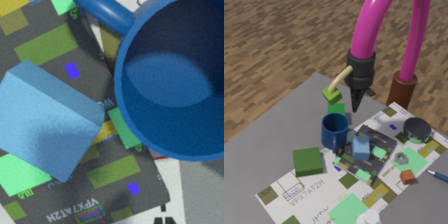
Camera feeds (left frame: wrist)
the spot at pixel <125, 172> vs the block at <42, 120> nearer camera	block at <42, 120>
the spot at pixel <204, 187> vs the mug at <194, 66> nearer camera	mug at <194, 66>
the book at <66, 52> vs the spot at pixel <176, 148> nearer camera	spot at pixel <176, 148>
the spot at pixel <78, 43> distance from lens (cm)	20.3
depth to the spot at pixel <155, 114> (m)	0.196
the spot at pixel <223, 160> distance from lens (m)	0.238
